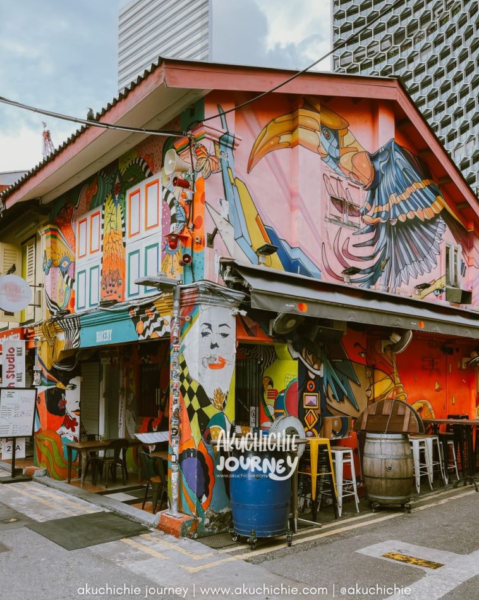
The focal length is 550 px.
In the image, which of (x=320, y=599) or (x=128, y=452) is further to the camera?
(x=128, y=452)

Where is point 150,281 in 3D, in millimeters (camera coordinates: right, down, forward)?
(-1133, -230, 7030)

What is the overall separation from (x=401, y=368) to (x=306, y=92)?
5.38 m

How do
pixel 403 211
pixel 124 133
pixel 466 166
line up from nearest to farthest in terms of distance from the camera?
1. pixel 124 133
2. pixel 403 211
3. pixel 466 166

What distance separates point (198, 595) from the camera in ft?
16.4

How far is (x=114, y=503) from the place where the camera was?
332 inches

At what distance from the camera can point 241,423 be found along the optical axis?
337 inches

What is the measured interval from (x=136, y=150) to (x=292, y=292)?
147 inches

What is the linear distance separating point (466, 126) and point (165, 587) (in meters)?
79.9

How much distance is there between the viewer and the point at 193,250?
7.43 m

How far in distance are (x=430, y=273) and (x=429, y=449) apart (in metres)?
3.99

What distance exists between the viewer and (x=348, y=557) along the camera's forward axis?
5979 mm

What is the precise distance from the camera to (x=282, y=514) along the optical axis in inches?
250

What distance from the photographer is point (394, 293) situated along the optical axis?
33.9 ft

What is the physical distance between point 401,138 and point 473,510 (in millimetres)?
7202

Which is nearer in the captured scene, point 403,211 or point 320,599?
point 320,599

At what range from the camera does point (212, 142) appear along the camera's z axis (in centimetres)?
760

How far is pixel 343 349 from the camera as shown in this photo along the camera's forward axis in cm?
928

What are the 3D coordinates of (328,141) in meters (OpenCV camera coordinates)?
(1.54, -2.75, 9.55)

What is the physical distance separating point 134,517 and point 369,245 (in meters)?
6.14

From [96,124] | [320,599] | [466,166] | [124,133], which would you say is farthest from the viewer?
[466,166]

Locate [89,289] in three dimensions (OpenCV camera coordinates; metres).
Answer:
(-2.82, -0.20, 10.38)

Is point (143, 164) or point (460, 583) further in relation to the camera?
point (143, 164)
